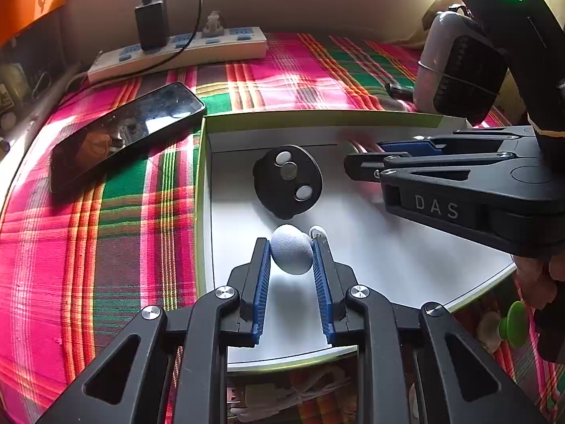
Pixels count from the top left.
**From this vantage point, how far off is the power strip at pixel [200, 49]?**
About 10.2 in

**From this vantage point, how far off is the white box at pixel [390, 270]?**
About 5.3 in

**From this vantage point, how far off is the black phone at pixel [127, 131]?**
About 6.8 in

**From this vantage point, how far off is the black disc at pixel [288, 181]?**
About 5.8 in

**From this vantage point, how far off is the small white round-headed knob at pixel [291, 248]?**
About 4.3 in

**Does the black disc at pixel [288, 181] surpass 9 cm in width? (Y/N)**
N

